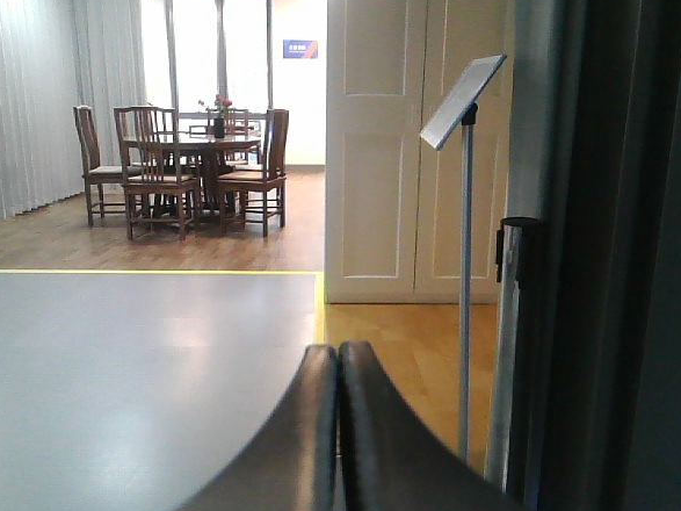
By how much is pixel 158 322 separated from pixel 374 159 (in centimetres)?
129.1

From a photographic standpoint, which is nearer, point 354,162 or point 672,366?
point 672,366

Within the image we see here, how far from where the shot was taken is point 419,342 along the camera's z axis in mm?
2564

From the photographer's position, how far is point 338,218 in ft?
9.389

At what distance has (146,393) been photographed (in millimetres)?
2126

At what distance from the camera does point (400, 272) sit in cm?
294.0

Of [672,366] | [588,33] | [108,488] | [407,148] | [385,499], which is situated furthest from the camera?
[407,148]

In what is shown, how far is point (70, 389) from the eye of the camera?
2.148 meters

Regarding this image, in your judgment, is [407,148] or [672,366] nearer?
[672,366]

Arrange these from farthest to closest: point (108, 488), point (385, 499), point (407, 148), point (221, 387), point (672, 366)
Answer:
point (407, 148)
point (221, 387)
point (108, 488)
point (672, 366)
point (385, 499)

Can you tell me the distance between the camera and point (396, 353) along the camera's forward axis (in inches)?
96.38

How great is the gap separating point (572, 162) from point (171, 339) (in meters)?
2.003

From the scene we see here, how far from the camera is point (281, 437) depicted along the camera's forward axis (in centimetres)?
8.3

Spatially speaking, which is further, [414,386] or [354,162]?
[354,162]

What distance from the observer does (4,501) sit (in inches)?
62.28

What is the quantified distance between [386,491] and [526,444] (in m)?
1.008

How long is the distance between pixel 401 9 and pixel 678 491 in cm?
257.6

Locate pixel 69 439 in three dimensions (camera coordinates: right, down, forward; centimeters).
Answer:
(-86.6, 58.7, 185.5)

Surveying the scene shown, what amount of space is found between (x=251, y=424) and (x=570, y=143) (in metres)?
1.397

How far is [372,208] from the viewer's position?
2851 millimetres

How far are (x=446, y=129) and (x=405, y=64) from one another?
168.3cm

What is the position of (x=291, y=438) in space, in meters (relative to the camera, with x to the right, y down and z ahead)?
(-0.007, 0.026, 0.082)

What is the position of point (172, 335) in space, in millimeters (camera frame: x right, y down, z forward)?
(-761, 360, 2602)
